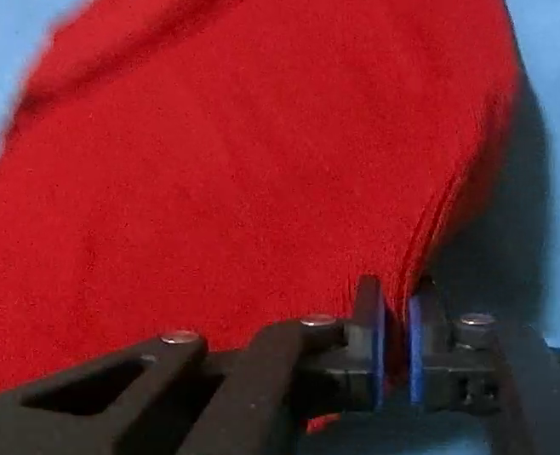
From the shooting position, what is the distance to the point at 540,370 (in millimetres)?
80

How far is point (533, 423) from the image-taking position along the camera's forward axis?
6.7 centimetres

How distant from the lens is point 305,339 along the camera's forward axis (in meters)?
0.098

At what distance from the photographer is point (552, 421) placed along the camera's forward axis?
6.7 cm
